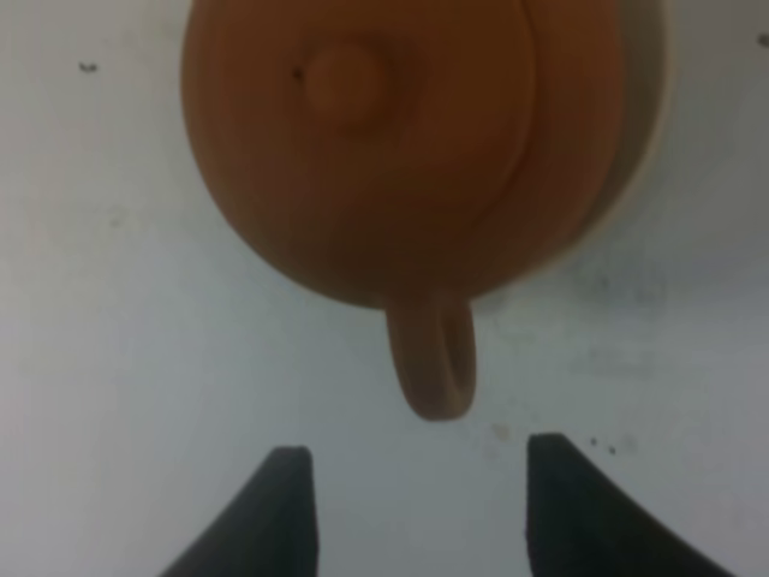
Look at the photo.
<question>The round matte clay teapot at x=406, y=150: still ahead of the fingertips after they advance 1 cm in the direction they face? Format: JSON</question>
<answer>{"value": true}</answer>
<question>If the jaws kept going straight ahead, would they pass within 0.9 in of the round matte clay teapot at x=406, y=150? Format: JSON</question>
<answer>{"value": false}</answer>
